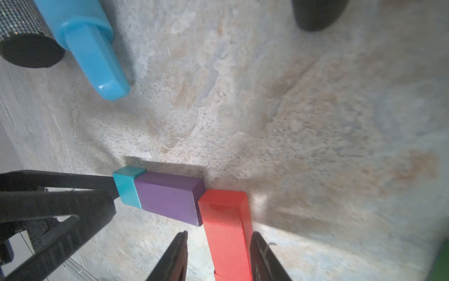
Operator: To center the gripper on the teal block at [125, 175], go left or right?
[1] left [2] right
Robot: [1]
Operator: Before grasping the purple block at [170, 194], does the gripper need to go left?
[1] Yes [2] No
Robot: [1]
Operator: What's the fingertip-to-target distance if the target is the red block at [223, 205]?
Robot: 0.018m
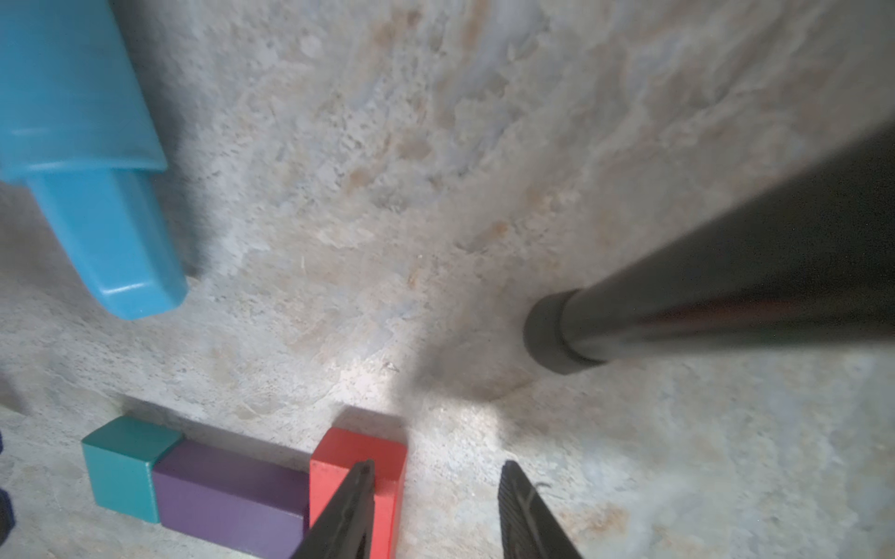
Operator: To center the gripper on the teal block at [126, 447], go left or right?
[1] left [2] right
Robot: [1]
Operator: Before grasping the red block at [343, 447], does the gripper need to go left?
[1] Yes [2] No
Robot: [1]
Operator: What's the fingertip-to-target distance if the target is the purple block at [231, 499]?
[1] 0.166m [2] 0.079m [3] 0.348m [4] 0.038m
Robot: [2]
